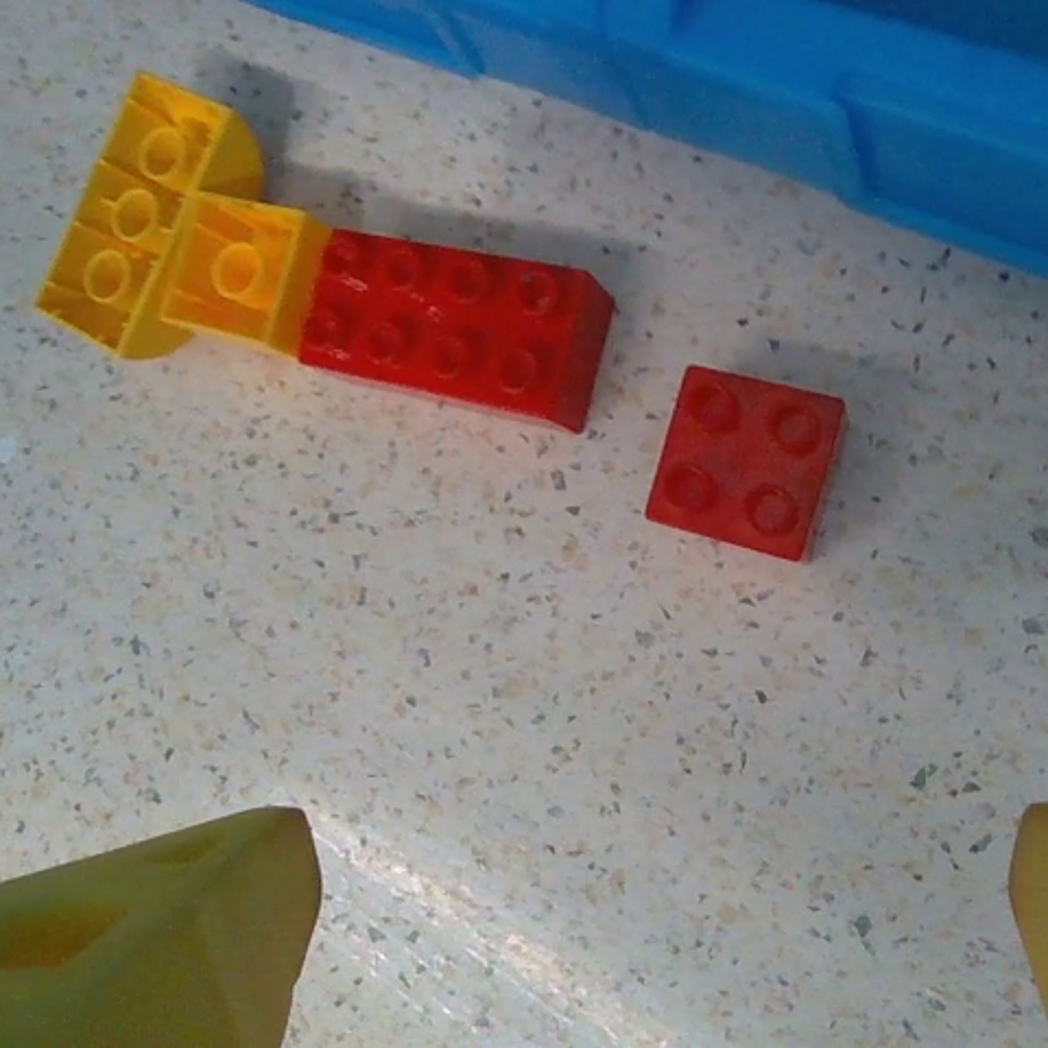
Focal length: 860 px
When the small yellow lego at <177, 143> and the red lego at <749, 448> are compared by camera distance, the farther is the small yellow lego.
